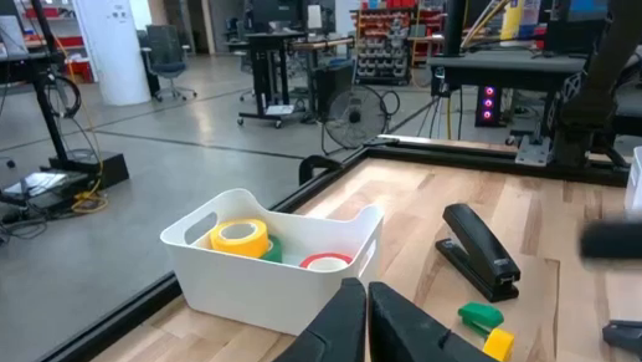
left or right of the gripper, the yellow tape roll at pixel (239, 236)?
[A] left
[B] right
A
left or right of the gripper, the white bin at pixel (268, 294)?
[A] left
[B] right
A
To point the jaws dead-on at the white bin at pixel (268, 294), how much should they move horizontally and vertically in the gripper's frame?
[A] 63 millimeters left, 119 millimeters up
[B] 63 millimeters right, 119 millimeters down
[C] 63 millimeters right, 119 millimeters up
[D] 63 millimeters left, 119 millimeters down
D
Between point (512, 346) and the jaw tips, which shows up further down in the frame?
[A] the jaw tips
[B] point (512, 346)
B
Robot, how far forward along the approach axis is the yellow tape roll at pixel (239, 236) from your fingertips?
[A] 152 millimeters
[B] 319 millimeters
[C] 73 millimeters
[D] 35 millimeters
B
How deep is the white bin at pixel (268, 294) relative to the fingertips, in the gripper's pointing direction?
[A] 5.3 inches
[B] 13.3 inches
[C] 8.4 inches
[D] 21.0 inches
C
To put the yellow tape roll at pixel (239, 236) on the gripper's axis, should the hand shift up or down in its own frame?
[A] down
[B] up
A
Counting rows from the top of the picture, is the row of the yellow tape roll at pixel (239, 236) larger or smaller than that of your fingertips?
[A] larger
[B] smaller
B
